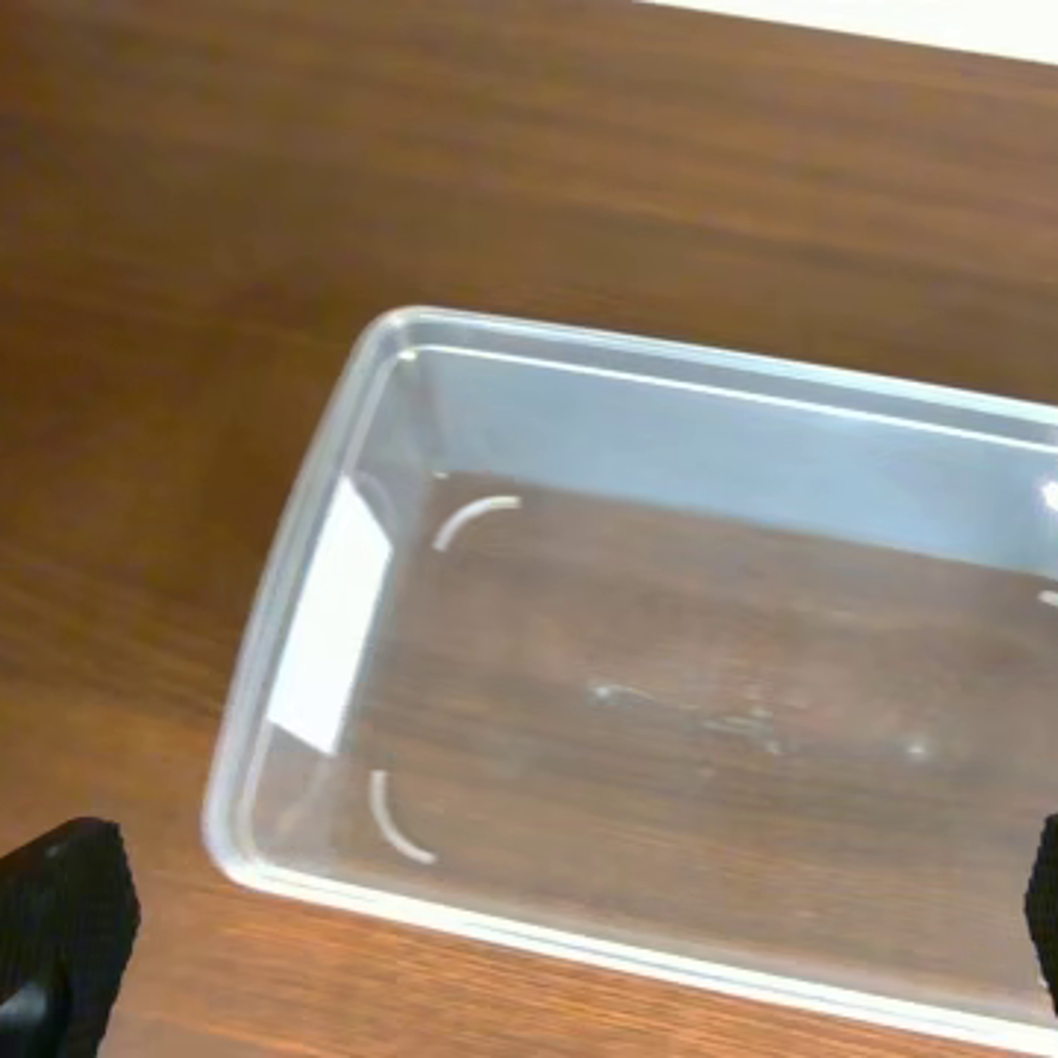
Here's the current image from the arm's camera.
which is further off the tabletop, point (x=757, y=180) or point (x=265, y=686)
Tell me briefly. Point (x=265, y=686) is higher.
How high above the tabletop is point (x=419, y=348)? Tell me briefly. It's 87 millimetres up.
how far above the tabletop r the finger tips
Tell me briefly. I'd estimate 262 millimetres.
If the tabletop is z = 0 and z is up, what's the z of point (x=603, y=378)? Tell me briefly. Its height is 82 millimetres.
